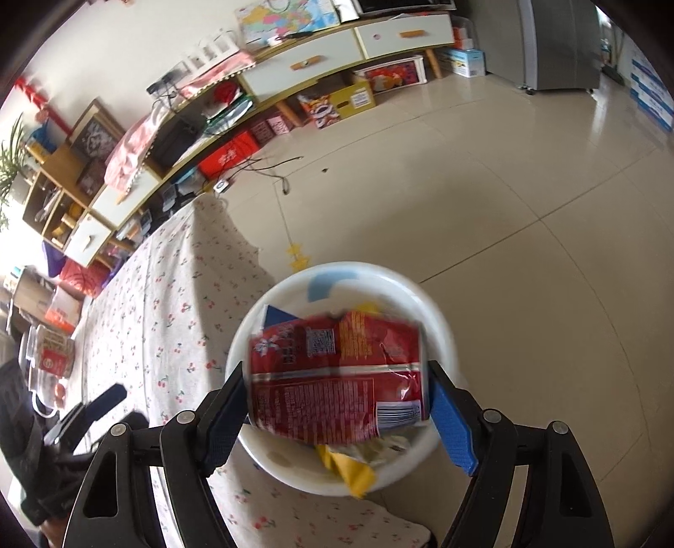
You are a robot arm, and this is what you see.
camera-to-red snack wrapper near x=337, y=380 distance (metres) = 0.10
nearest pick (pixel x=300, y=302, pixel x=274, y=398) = pixel x=274, y=398
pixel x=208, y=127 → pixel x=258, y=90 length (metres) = 0.25
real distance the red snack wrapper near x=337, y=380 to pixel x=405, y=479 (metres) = 0.42
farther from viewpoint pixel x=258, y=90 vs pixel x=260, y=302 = pixel x=258, y=90
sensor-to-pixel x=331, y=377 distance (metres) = 0.10
